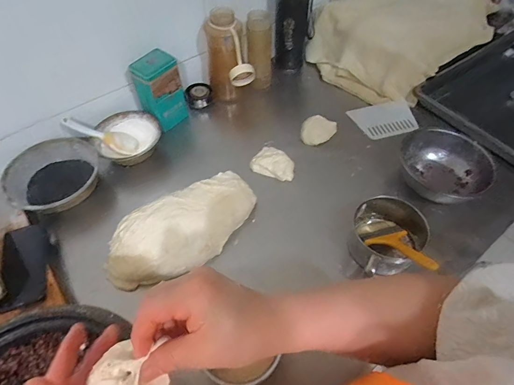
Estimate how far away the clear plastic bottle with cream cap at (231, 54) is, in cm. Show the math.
Edges: (212, 8), (235, 99)
Physical size across the view ≈ 22.9 cm
Size in pixels = sqrt((235 - 212)^2 + (99 - 8)^2) = 94 px
Focal length ≈ 340 px
Depth = focal length * physical size / size in pixels = 340 * 22.9 / 94 = 82.8 cm
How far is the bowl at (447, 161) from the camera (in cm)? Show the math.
Edges: (401, 166), (495, 166)
Physical size across the view ≈ 20.7 cm
Size in pixels = 495 - 401 = 94 px
Depth = focal length * physical size / size in pixels = 340 * 20.7 / 94 = 74.9 cm
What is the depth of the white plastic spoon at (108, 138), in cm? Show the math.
Edges: (60, 122), (138, 148)
Physical size across the view ≈ 18.6 cm
Size in pixels = sqrt((138 - 60)^2 + (148 - 122)^2) = 82 px
Depth = focal length * physical size / size in pixels = 340 * 18.6 / 82 = 77.1 cm
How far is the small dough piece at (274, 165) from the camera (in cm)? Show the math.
Edges: (250, 161), (294, 176)
Physical size across the view ≈ 10.6 cm
Size in pixels = sqrt((294 - 250)^2 + (176 - 161)^2) = 46 px
Depth = focal length * physical size / size in pixels = 340 * 10.6 / 46 = 78.3 cm
